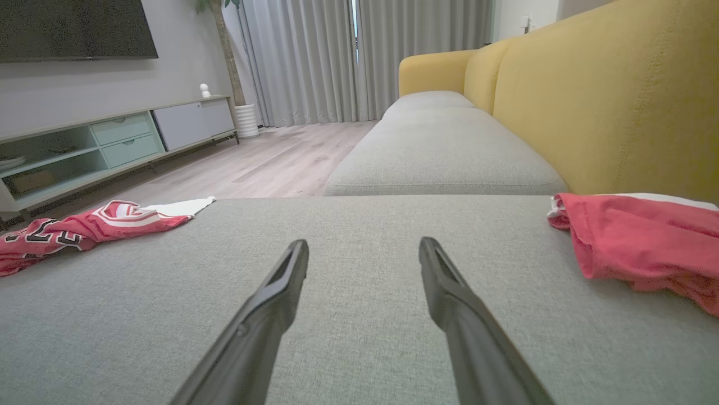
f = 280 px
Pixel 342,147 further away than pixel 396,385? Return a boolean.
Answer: true
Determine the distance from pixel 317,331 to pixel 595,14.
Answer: about 86.9 centimetres
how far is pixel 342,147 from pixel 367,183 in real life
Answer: about 188.5 centimetres
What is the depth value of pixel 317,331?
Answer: about 22.0 centimetres
